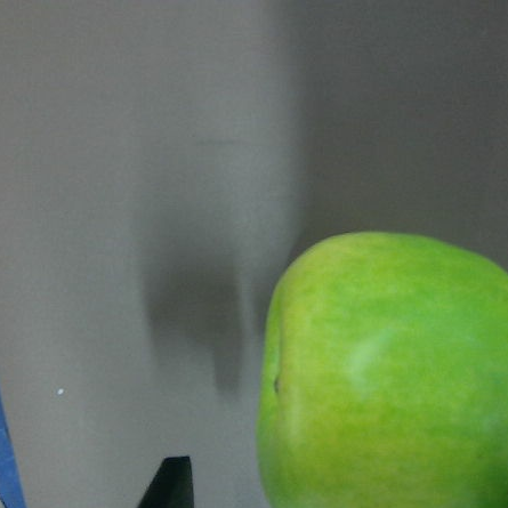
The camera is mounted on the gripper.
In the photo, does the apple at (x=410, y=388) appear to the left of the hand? no
